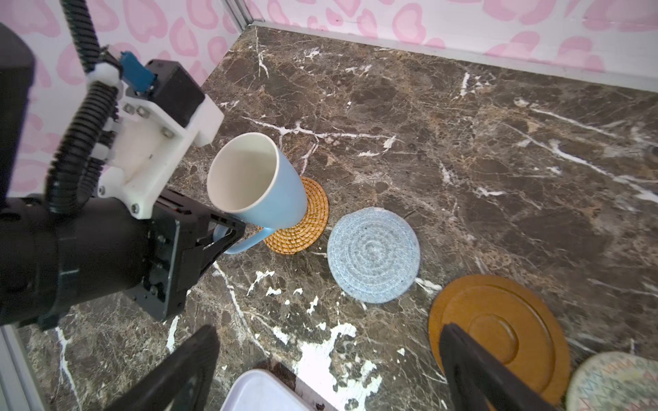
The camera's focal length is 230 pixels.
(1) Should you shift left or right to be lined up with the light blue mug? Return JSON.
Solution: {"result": "left"}
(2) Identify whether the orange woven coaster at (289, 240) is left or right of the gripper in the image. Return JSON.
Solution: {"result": "left"}
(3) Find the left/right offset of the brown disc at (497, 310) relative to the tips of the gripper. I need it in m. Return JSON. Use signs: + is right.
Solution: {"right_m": 0.164}
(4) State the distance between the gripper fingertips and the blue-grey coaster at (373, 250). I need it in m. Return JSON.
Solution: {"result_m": 0.186}
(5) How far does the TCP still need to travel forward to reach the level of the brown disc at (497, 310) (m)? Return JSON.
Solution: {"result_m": 0.090}
